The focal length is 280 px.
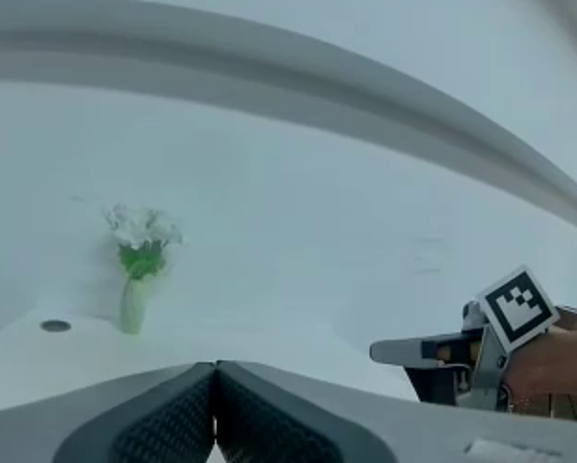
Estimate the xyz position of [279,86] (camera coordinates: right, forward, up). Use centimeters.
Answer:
(-1.4, 74.7, 40.9)

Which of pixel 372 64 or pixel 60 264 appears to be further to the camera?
pixel 372 64

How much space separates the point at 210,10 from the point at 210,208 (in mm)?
475

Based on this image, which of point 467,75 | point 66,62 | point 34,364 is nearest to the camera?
point 34,364

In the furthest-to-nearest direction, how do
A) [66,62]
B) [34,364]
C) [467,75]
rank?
1. [467,75]
2. [66,62]
3. [34,364]

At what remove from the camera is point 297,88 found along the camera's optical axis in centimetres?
76.9

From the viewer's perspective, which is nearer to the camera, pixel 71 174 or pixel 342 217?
pixel 71 174

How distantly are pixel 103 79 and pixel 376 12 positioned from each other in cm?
78.1

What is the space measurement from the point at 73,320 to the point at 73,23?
76.4 cm

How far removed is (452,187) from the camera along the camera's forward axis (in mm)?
1020

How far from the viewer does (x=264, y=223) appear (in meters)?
0.740

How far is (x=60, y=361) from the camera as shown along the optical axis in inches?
14.39

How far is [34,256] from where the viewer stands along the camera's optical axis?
514 millimetres

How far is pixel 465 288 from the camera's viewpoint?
1077 mm

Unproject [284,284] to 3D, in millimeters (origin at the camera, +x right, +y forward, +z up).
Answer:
(-8, 770, -145)

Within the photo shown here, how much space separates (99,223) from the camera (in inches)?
22.78

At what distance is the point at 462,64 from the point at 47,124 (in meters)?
1.272

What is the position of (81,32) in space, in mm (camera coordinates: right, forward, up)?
(-525, 514, 540)

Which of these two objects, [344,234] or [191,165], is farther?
[344,234]

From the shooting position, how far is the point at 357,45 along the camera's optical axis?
2.152ft

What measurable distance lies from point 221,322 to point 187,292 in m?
0.121

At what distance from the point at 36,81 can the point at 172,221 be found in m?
0.559

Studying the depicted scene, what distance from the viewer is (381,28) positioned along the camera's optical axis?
2.269ft
